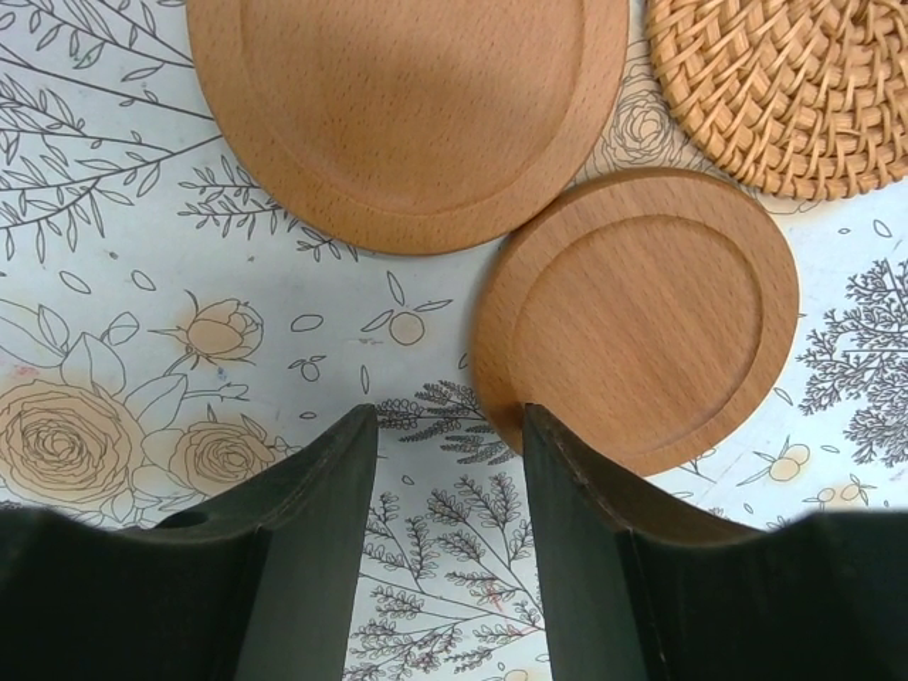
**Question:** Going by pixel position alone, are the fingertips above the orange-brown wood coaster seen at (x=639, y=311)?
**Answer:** no

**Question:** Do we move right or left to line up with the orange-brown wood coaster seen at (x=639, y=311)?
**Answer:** right

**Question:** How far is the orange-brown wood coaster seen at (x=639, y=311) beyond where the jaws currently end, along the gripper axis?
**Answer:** 0.020 m

